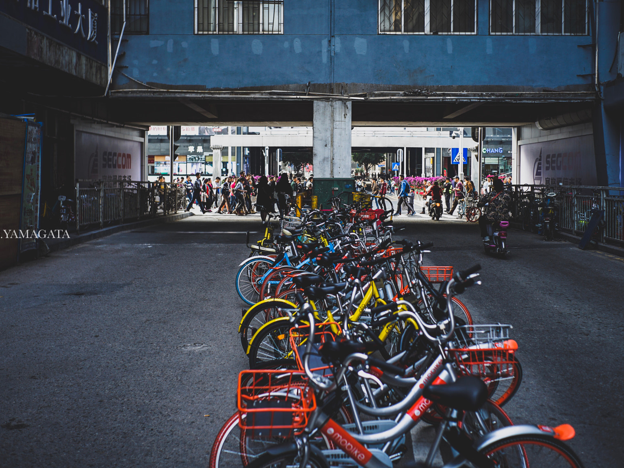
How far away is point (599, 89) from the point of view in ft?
66.5

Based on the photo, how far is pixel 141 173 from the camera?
29973 millimetres

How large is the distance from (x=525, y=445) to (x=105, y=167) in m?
24.1

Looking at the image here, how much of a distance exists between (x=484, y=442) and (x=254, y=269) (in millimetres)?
6220

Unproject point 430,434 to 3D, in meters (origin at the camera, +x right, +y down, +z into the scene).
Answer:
(0.81, 1.37, 4.58)

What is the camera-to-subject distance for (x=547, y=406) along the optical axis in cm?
496

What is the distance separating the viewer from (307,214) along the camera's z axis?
1155cm

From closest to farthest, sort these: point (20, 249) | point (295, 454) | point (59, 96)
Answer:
point (295, 454) → point (20, 249) → point (59, 96)

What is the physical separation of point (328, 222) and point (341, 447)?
22.8 feet

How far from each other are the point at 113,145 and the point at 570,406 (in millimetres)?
23664

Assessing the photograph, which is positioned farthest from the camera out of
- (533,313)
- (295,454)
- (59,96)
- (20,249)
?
(59,96)

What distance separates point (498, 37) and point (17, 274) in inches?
622

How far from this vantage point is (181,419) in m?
4.81

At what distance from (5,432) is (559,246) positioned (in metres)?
13.8

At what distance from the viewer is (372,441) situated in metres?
2.94

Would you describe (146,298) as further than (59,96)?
No

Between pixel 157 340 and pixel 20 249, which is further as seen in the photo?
pixel 20 249

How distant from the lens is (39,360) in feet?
21.1

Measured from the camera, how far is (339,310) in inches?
192

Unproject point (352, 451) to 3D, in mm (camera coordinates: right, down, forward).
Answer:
(177, 947, 2924)

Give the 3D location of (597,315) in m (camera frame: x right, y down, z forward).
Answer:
(3.53, 1.00, 8.19)

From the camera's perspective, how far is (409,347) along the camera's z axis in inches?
150

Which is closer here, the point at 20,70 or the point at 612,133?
the point at 20,70
